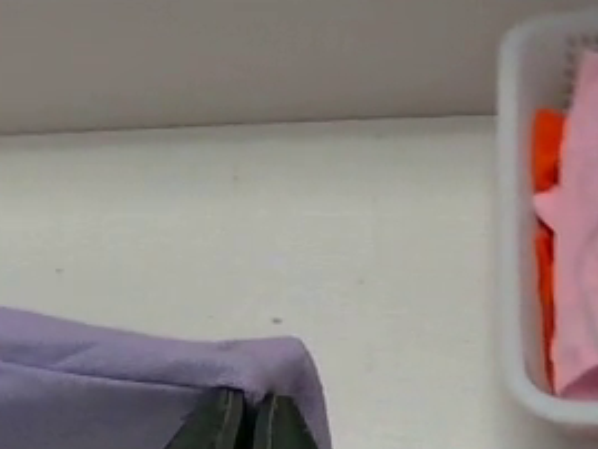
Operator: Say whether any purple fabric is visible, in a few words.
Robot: Yes, purple fabric is visible.
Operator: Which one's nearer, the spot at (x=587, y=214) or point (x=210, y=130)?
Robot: the spot at (x=587, y=214)
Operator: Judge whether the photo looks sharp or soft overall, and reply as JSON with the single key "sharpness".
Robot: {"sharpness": "soft"}
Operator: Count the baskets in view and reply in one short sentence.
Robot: There is one basket in view.
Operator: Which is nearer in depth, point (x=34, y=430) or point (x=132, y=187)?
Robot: point (x=34, y=430)
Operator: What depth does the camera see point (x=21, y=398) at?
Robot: 16.3 cm
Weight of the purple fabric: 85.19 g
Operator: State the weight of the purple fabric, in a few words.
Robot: 85.19 g
